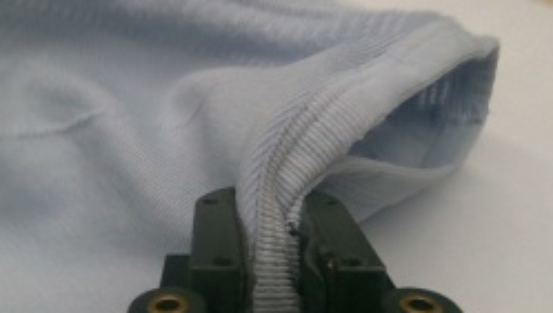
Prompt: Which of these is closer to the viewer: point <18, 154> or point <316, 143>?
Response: point <316, 143>

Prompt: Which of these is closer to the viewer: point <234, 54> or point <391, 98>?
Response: point <391, 98>

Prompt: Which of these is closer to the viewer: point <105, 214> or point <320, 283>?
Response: point <320, 283>

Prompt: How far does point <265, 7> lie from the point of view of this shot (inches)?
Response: approximately 8.4 inches

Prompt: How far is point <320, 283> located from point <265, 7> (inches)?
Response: approximately 6.3 inches

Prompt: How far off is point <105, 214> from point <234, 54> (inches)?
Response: approximately 3.5 inches

